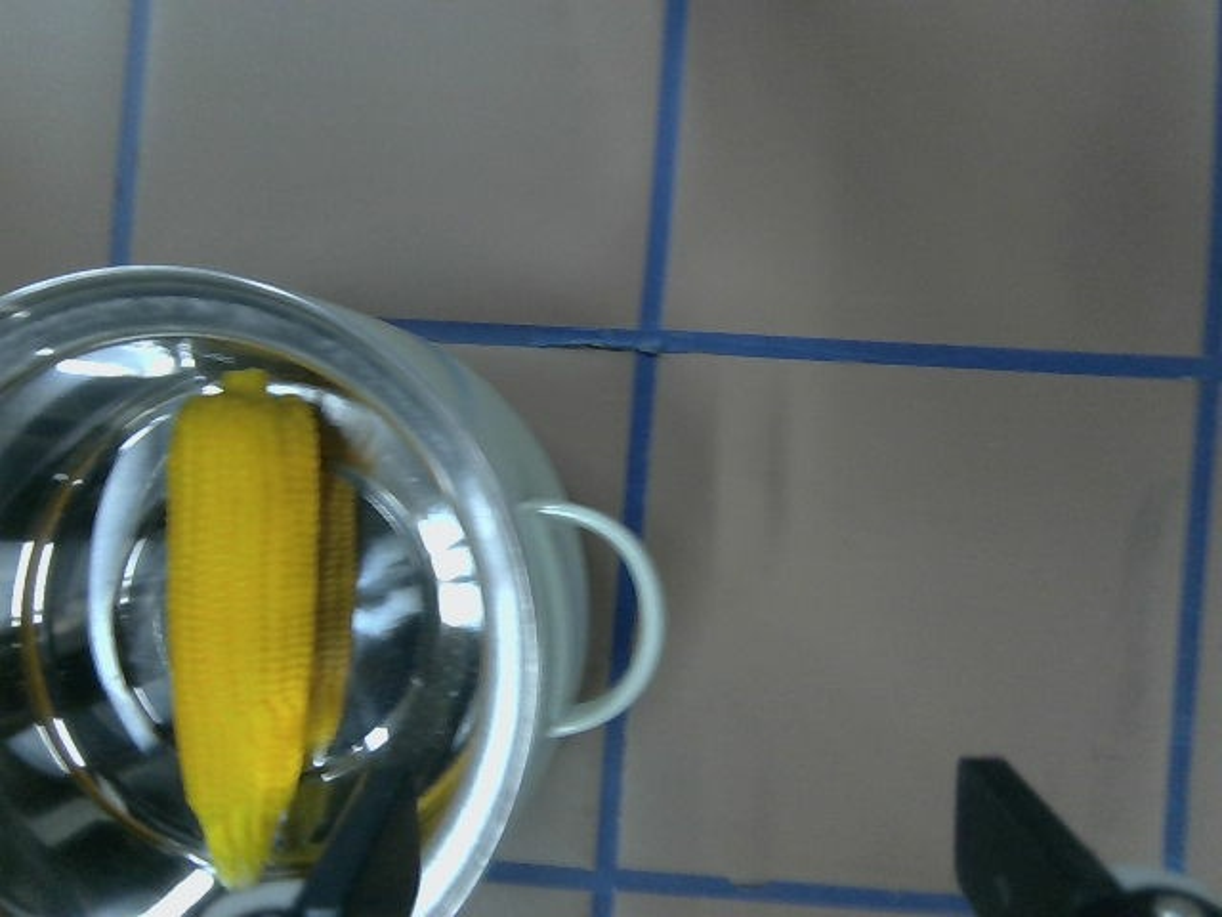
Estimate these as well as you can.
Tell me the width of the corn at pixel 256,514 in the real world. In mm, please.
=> I'd put it at 67 millimeters.
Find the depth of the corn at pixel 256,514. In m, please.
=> It's roughly 0.303 meters from the lens.
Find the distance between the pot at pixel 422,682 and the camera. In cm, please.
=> Roughly 33.5 centimeters from the viewpoint.
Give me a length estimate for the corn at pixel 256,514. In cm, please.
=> Looks like 18.4 centimeters.
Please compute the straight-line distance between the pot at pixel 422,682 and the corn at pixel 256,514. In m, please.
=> About 0.088 meters, straight-line.
